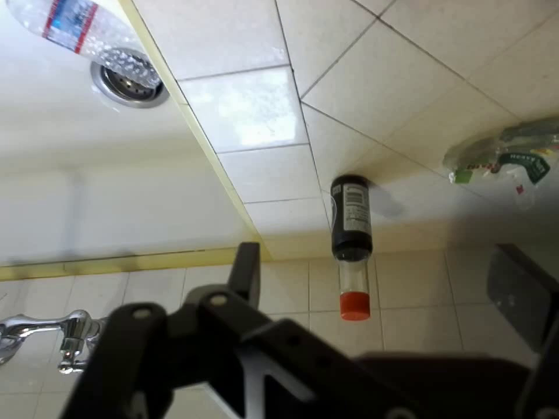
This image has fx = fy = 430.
How much deeper does the spot at pixel (x=54, y=322) sit in the image than the spot at pixel (x=311, y=65) in metres?
0.268 m
What depth would a depth sensor at the camera report for the spot at pixel (x=431, y=262) in metres?
0.661 m
I want to know how far the spot at pixel (x=311, y=65) is from the spot at pixel (x=119, y=207). (Unit: metres)
0.538 m
Need depth of the spot at pixel (x=244, y=308) from the camera. (Unit: metres)
0.112 m
Tell me the distance from the viewpoint to the spot at pixel (x=119, y=207). (Unit: metres)
0.788 m
Estimate the camera's range to the spot at pixel (x=204, y=257). (Unit: metres)
0.729 m
